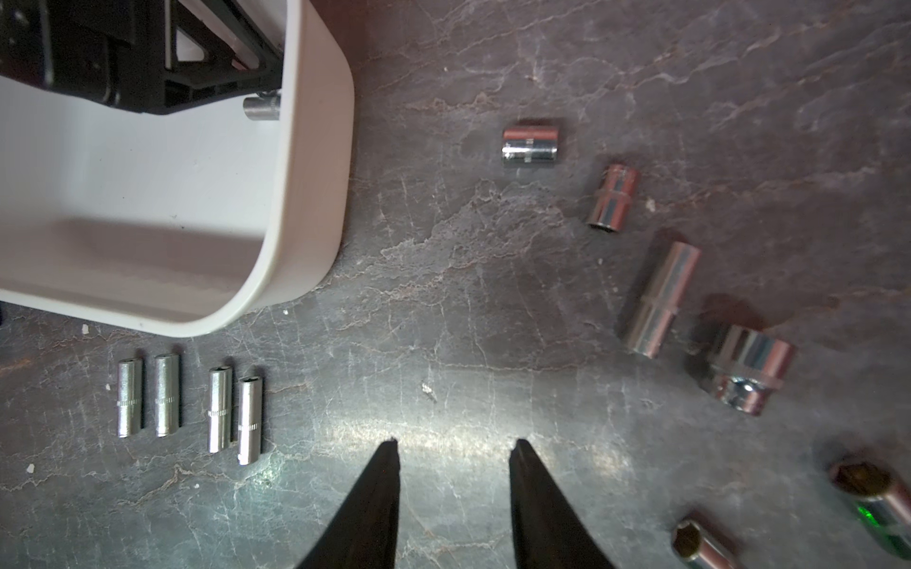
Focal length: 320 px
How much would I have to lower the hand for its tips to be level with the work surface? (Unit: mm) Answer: approx. 73 millimetres
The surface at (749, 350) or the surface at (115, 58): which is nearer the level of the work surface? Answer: the surface at (749, 350)
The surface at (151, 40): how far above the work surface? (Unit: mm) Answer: approx. 79 millimetres
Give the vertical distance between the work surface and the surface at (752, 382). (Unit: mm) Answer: approx. 21 millimetres
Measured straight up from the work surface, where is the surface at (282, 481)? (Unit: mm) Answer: approx. 0 millimetres
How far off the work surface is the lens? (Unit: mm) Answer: approx. 166 millimetres
